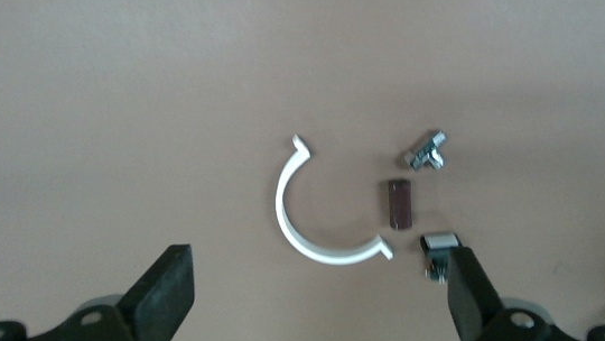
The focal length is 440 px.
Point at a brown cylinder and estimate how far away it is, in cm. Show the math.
Location: (400, 186)
Edges: (399, 179), (401, 229)
Size in the image = √((401 - 399)² + (229 - 179)²) = 50 px
Actual size ≈ 6.5 cm
Distance = focal length · actual size / size in the image = 440 · 6.5 / 50 = 57.2 cm
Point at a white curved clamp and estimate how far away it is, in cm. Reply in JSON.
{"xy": [327, 256], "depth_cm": 56.0}
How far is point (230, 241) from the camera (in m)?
0.566
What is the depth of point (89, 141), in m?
0.535
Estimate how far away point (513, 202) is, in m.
0.592
